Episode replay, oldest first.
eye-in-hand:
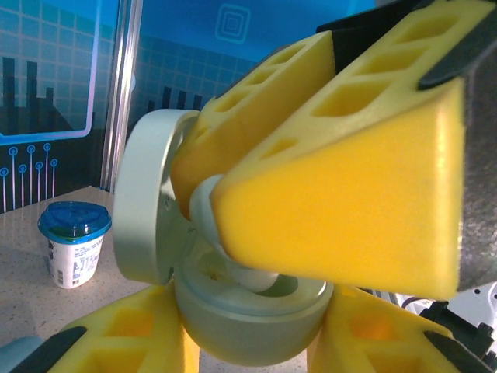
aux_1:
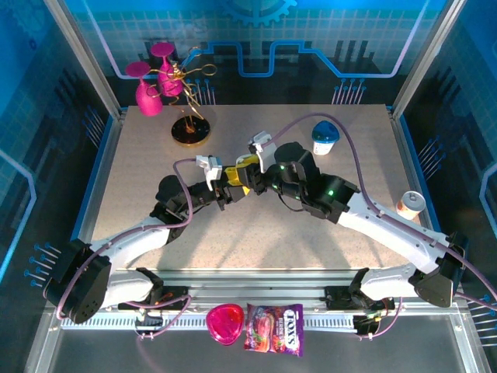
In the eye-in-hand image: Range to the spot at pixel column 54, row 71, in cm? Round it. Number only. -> 61
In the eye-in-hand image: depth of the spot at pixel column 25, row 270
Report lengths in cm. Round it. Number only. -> 47
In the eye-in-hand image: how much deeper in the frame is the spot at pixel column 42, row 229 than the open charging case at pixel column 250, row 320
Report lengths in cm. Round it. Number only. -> 36
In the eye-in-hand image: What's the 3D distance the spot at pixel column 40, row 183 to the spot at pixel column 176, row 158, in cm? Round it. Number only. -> 74
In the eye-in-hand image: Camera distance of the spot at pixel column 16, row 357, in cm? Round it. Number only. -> 32
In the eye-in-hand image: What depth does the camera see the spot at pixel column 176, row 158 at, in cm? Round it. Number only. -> 7
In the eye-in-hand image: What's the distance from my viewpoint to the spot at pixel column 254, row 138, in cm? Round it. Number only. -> 8
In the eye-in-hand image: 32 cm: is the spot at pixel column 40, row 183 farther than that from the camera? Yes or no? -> yes
